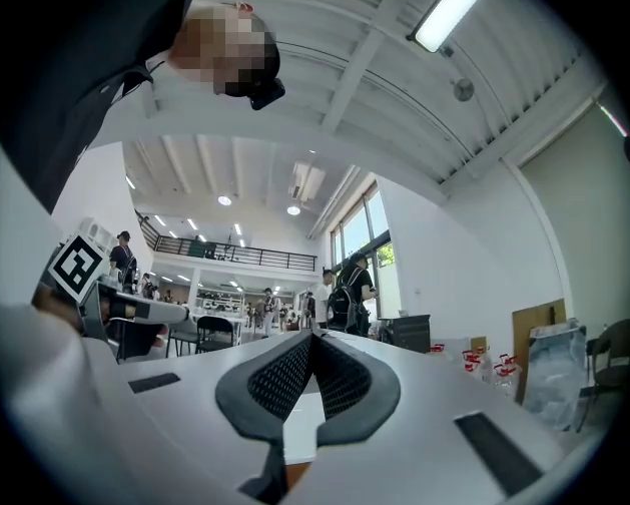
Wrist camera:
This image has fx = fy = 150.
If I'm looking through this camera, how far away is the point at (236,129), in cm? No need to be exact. 103 cm.
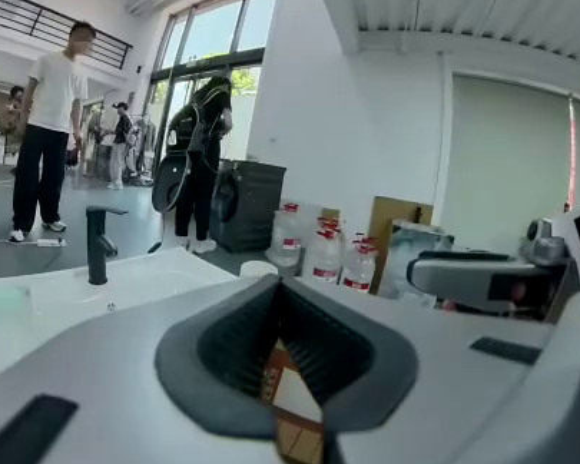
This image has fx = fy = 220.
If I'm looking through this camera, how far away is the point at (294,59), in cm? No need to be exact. 219 cm.
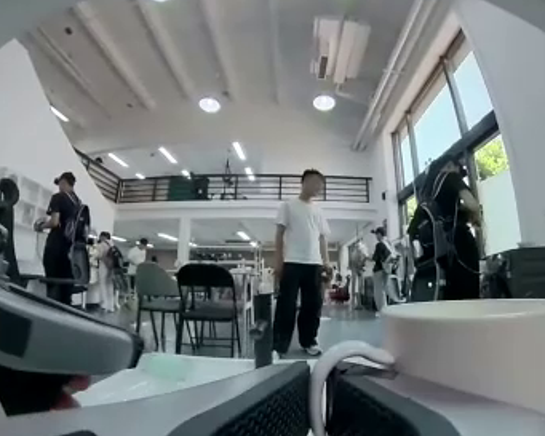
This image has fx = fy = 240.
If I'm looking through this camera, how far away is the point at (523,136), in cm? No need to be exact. 152 cm.
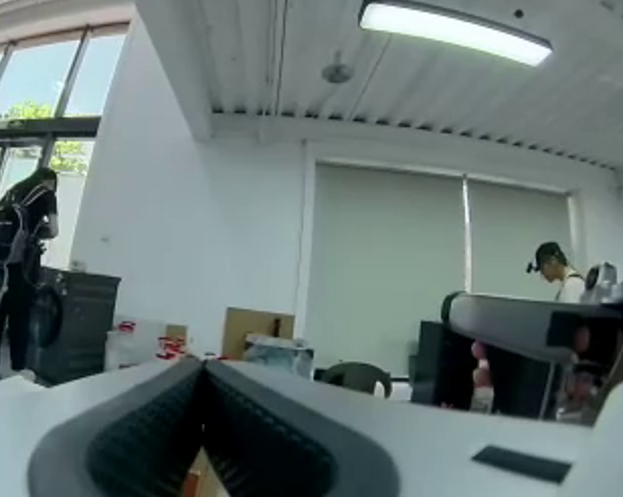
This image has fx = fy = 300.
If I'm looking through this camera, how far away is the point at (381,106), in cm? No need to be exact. 277 cm.
